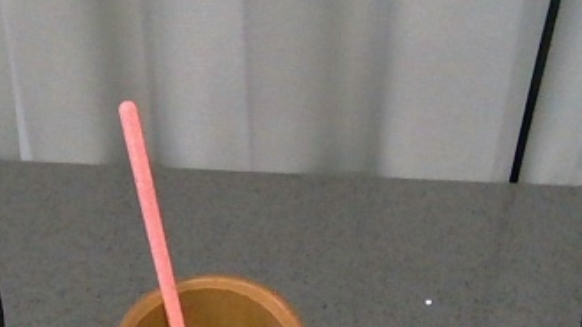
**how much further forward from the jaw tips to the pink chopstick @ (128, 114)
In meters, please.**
About 0.192 meters, forward only.

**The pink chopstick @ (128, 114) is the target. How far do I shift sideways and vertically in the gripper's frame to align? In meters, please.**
The gripper should go 0.049 meters left and 0.072 meters down.

